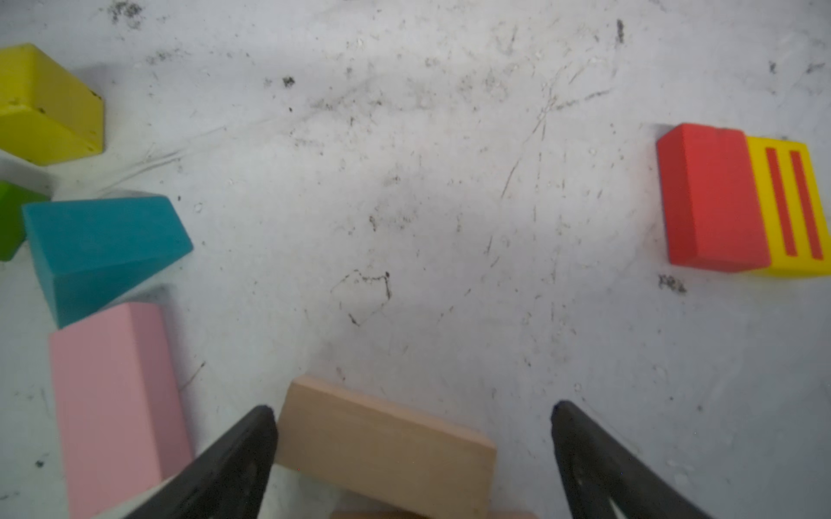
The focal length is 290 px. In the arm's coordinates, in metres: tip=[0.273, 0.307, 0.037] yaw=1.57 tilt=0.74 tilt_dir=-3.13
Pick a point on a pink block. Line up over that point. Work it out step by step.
Pink block: pixel (113, 394)
Going straight down, the gripper lands at: (408, 410)
Error right in the image: about -0.101 m
Error up in the image: about 0.006 m
Image right, in the arm's axes = (cos(yaw), sin(yaw)) = (cos(1.57), sin(1.57)) = (0.001, 1.000)
Image up, in the arm's axes = (-sin(yaw), cos(yaw)) = (-1.000, 0.001)
Move = error right * image right + error up * image up = -0.101 * (0.001, 1.000) + 0.006 * (-1.000, 0.001) = (-0.006, -0.101) m
Goal = tip + move = (0.273, 0.307) + (-0.006, -0.101) = (0.267, 0.206) m
Distance to move = sqrt((-0.006)^2 + (-0.101)^2) = 0.101 m
Lined up already (within 0.02 m)? 0.101 >= 0.02, so no
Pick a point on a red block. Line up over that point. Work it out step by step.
Red block: pixel (710, 197)
Going straight down, the gripper lands at: (408, 410)
Error right in the image: about 0.128 m
Error up in the image: about 0.075 m
Image right, in the arm's axes = (cos(yaw), sin(yaw)) = (cos(1.57), sin(1.57)) = (0.001, 1.000)
Image up, in the arm's axes = (-sin(yaw), cos(yaw)) = (-1.000, 0.001)
Move = error right * image right + error up * image up = 0.128 * (0.001, 1.000) + 0.075 * (-1.000, 0.001) = (-0.075, 0.128) m
Goal = tip + move = (0.273, 0.307) + (-0.075, 0.128) = (0.198, 0.435) m
Distance to move = sqrt((-0.075)^2 + 0.128^2) = 0.148 m
Lined up already (within 0.02 m)? 0.148 >= 0.02, so no
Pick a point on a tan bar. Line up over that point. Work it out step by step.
Tan bar: pixel (381, 444)
Going straight down, the gripper lands at: (408, 410)
Error right in the image: about -0.009 m
Error up in the image: about -0.010 m
Image right, in the arm's axes = (cos(yaw), sin(yaw)) = (cos(1.57), sin(1.57)) = (0.001, 1.000)
Image up, in the arm's axes = (-sin(yaw), cos(yaw)) = (-1.000, 0.001)
Move = error right * image right + error up * image up = -0.009 * (0.001, 1.000) + (-0.010) * (-1.000, 0.001) = (0.010, -0.009) m
Goal = tip + move = (0.273, 0.307) + (0.010, -0.009) = (0.283, 0.298) m
Distance to move = sqrt(0.010^2 + (-0.009)^2) = 0.013 m
Lined up already (within 0.02 m)? 0.013 < 0.02, so yes
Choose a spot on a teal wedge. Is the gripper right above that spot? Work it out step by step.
Teal wedge: pixel (98, 243)
Going straight down, the gripper lands at: (408, 410)
Error right in the image: about -0.114 m
Error up in the image: about 0.055 m
Image right, in the arm's axes = (cos(yaw), sin(yaw)) = (cos(1.57), sin(1.57)) = (0.001, 1.000)
Image up, in the arm's axes = (-sin(yaw), cos(yaw)) = (-1.000, 0.001)
Move = error right * image right + error up * image up = -0.114 * (0.001, 1.000) + 0.055 * (-1.000, 0.001) = (-0.055, -0.114) m
Goal = tip + move = (0.273, 0.307) + (-0.055, -0.114) = (0.218, 0.193) m
Distance to move = sqrt((-0.055)^2 + (-0.114)^2) = 0.127 m
Lined up (within 0.02 m)? 0.127 >= 0.02, so no
